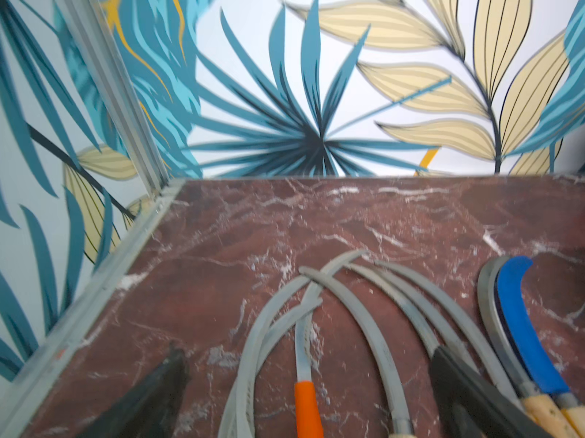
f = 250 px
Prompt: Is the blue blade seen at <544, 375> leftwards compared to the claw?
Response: no

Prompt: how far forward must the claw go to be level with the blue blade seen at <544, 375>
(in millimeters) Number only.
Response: 65

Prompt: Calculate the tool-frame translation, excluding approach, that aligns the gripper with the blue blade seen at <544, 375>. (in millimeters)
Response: right by 197 and down by 114

